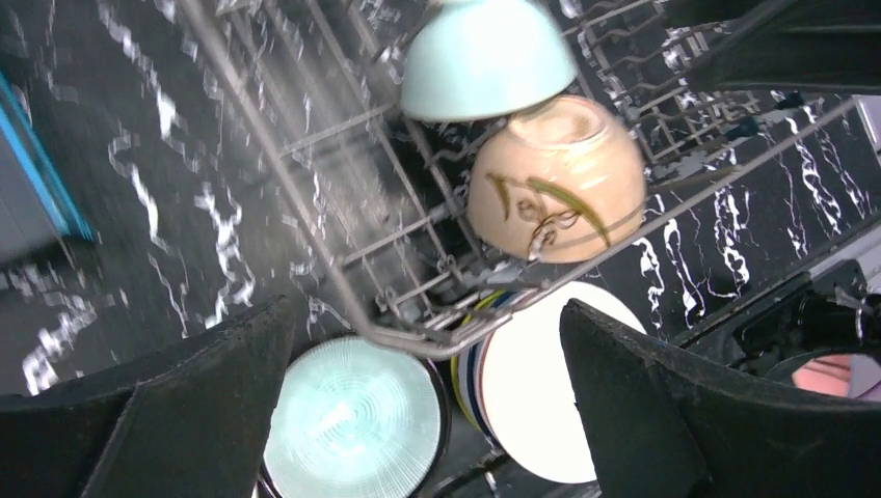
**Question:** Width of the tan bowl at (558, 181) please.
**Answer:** 0.10 m

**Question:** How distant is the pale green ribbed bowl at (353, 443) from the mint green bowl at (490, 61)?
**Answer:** 0.27 m

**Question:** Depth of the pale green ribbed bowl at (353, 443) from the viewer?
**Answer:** 0.32 m

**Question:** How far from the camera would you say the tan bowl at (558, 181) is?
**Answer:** 0.25 m

